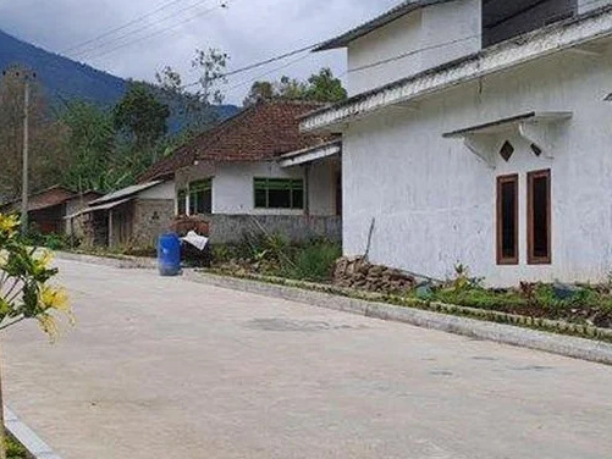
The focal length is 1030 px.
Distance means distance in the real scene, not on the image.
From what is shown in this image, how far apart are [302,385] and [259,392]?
595 millimetres

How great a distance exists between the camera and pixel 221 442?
23.6 feet

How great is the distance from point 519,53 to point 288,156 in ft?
58.8

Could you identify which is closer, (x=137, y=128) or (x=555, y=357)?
(x=555, y=357)

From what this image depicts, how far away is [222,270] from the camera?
26833 mm

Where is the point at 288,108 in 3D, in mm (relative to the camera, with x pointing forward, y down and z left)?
(38122, -4479, 630)

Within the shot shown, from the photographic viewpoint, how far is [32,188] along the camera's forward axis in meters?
75.3

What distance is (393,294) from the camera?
19.3 m

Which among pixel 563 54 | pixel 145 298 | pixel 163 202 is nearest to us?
pixel 563 54

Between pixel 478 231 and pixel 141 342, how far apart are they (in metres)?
7.76

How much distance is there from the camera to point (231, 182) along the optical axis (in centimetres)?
3464

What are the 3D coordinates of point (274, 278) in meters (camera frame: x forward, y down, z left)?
(23.22, 1.11, 0.71)

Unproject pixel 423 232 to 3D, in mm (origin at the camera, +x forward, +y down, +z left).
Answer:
(20763, 61, -2352)

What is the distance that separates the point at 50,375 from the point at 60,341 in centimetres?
290

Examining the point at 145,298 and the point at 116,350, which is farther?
the point at 145,298

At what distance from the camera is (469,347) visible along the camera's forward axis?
12863 millimetres

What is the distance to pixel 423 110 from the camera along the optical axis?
20.7 meters

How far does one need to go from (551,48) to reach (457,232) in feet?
16.6

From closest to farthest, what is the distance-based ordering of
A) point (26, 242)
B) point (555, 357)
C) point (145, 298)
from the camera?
1. point (26, 242)
2. point (555, 357)
3. point (145, 298)

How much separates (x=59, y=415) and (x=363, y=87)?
697 inches

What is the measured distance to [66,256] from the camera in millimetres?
38547

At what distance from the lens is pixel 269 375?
408 inches
